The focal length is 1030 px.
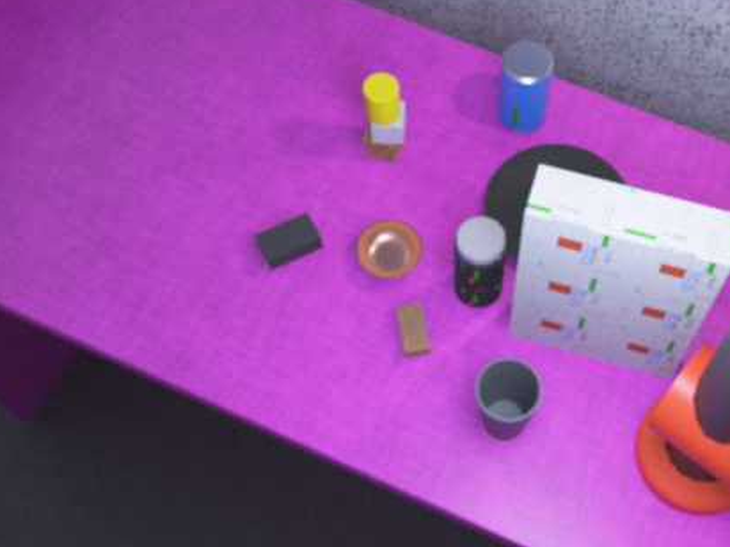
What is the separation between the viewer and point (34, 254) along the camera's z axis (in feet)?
4.39

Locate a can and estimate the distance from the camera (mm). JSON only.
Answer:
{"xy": [524, 86], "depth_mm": 1264}

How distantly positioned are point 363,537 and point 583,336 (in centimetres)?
101.0

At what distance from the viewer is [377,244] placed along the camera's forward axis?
1304 mm

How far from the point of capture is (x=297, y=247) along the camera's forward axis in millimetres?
1284

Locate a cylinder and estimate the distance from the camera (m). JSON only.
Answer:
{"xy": [382, 98], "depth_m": 1.242}

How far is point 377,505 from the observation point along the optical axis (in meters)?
2.07

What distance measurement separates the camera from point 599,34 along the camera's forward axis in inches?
61.46

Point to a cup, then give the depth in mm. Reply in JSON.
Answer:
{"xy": [507, 396], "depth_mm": 1194}

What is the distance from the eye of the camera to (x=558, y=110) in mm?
1377

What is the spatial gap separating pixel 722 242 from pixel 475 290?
1.129 ft

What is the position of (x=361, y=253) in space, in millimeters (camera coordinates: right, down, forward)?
(-4, -25, 1287)

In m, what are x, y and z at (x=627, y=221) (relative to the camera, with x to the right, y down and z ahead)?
(0.248, -0.049, 0.953)

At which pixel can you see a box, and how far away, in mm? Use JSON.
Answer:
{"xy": [412, 331], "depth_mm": 1233}

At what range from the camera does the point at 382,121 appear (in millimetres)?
1279

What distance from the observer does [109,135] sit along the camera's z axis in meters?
1.41
